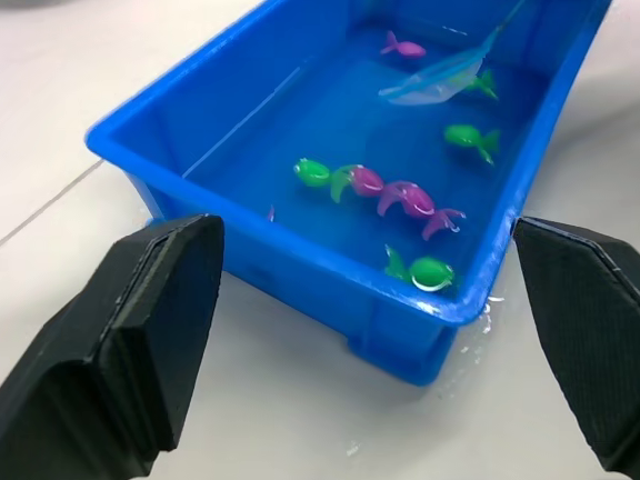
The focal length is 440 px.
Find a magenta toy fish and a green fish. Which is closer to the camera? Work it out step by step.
Magenta toy fish: at (416, 200), depth: about 25.0 cm
Green fish: at (460, 136), depth: about 28.6 cm
Compare the depths: 25.0 < 28.6
Answer: magenta toy fish
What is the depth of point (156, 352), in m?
0.061
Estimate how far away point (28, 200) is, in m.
0.290
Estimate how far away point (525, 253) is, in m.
0.094
